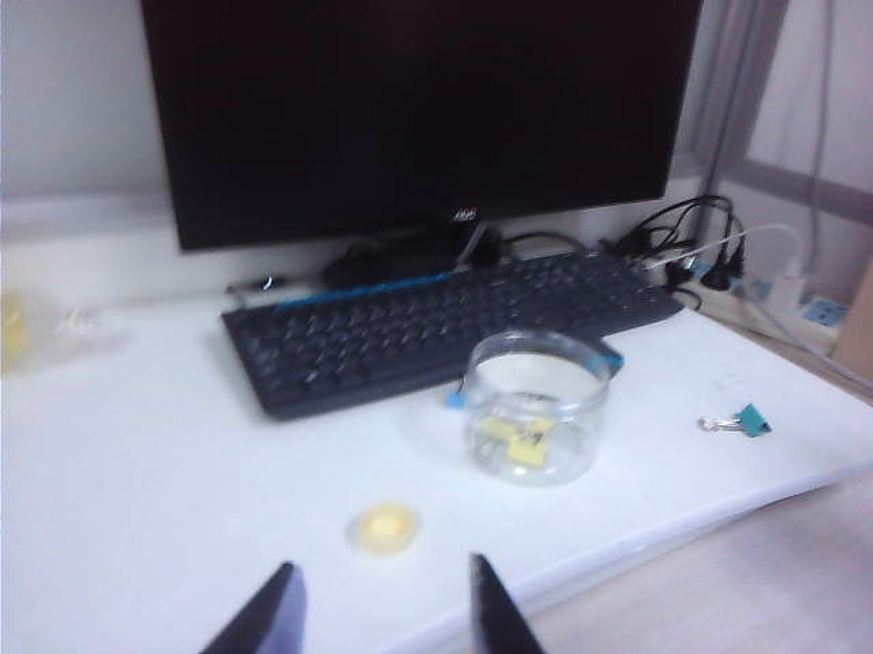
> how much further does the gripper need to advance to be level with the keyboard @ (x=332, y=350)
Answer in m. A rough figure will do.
0.37
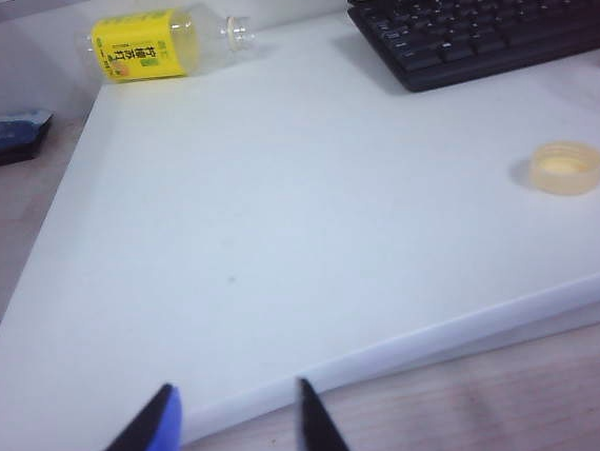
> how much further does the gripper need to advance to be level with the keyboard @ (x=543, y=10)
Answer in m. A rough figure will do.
0.34
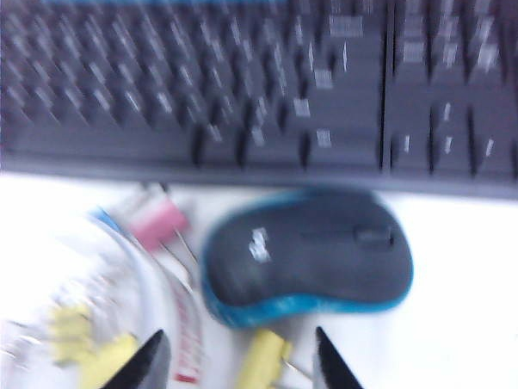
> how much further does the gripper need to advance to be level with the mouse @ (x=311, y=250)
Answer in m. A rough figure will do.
0.06
